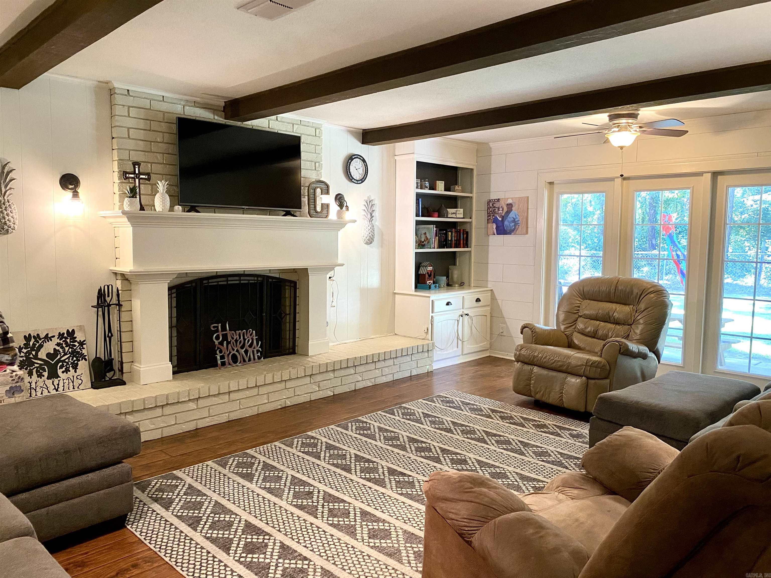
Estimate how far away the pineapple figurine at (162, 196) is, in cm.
415.0
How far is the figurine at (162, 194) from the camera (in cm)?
415.0
